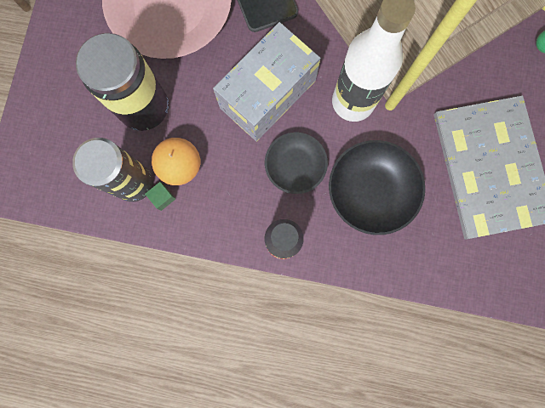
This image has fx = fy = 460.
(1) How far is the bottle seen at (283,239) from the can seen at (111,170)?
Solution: 197 mm
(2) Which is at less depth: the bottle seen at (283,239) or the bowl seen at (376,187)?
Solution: the bottle
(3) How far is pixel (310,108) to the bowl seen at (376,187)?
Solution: 141 mm
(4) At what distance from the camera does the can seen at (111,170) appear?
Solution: 487 mm
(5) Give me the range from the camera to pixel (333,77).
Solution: 640 mm
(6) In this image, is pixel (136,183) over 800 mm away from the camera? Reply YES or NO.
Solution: NO
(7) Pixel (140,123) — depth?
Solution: 596 mm
